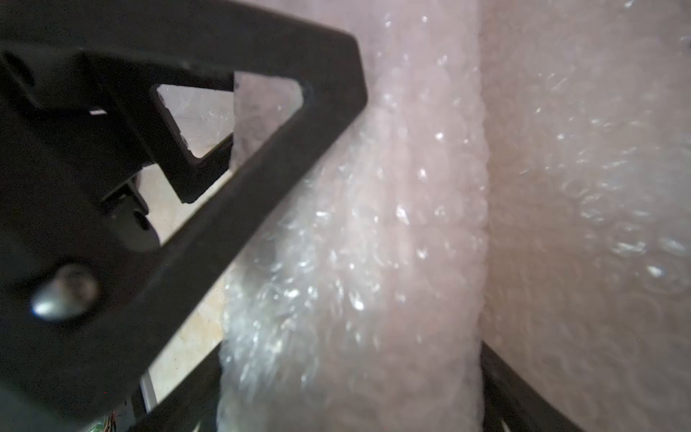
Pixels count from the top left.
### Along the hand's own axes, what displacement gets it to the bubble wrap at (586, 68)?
It's 9.5 centimeters right, 9.3 centimeters up and 4.9 centimeters forward.

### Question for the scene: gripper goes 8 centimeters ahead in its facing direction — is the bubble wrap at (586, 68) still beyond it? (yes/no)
no

